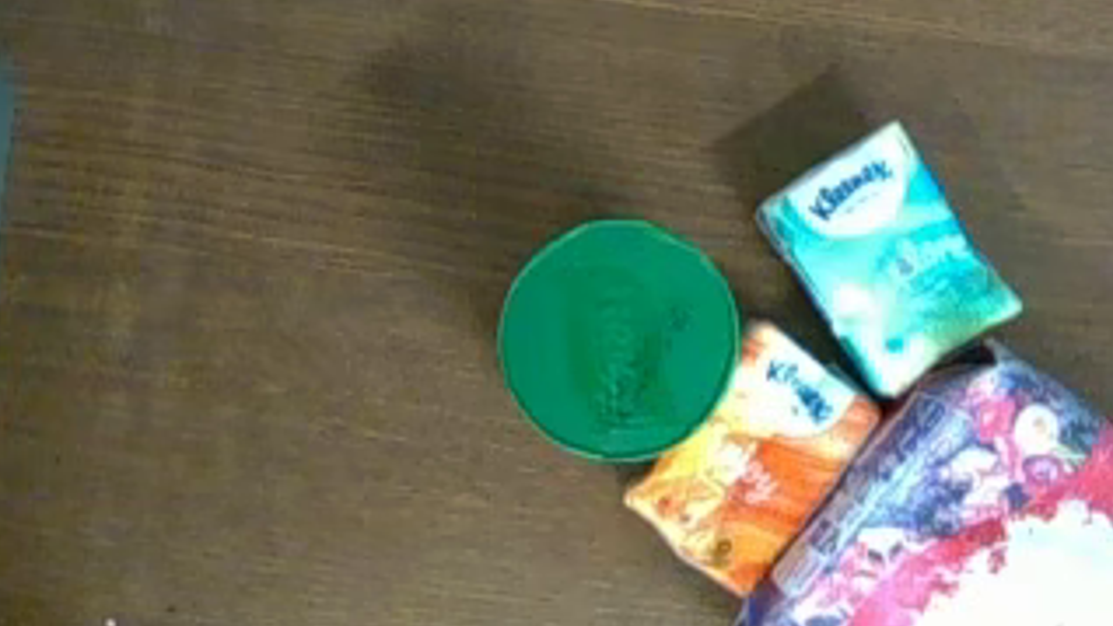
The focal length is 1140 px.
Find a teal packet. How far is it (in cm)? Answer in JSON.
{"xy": [862, 229], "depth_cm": 36.1}
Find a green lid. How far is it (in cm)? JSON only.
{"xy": [621, 330], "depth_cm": 30.9}
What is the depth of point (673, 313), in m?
0.309
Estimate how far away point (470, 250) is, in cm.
39.5
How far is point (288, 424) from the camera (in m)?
0.396
